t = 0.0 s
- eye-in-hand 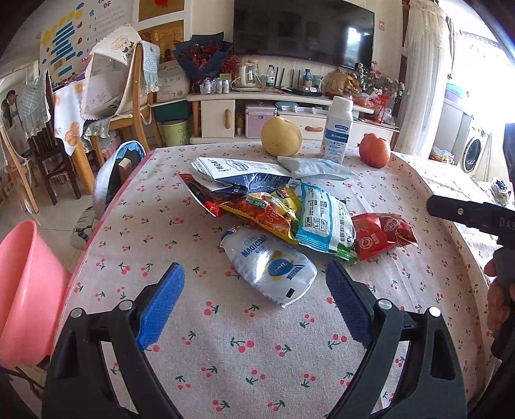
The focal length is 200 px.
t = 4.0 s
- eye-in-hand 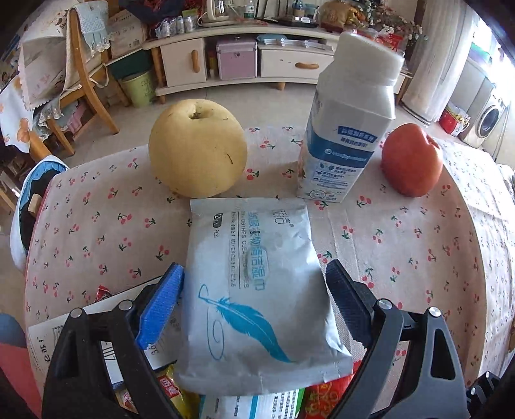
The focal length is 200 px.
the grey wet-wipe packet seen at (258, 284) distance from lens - 9.9 centimeters.
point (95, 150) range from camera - 88.3 centimeters.
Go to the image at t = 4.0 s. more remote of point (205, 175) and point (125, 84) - Point (125, 84).
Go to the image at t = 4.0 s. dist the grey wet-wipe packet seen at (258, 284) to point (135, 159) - 20.1 centimeters.
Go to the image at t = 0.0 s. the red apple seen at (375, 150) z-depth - 35.4 centimeters.
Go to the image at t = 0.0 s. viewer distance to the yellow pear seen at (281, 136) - 34.1 centimeters.
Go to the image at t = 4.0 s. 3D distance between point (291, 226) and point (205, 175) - 6.9 centimeters.
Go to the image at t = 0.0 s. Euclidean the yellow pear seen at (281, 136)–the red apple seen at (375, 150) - 21.3 centimeters.
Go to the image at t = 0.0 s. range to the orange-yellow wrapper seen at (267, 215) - 19.0 centimeters.
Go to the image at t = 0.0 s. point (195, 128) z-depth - 134.1 centimeters.
